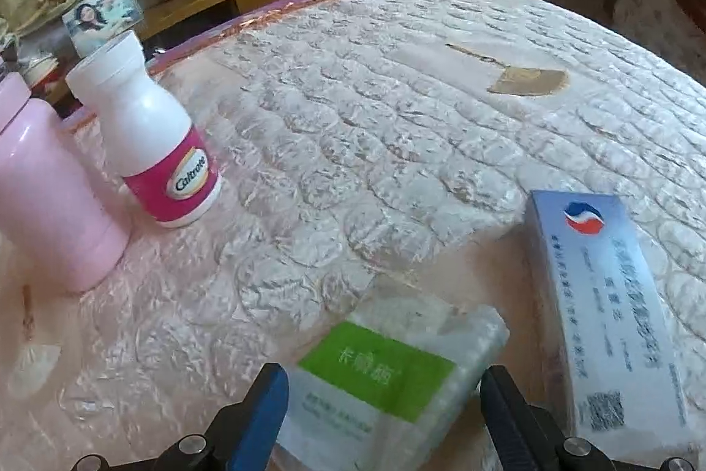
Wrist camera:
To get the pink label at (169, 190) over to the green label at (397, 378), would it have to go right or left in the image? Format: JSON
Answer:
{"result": "right"}
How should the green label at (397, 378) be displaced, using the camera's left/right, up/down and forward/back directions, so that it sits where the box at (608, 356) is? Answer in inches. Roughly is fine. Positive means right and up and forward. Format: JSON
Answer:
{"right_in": 3, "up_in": 0, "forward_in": 0}
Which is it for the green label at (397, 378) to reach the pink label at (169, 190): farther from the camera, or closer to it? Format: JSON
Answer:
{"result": "farther"}
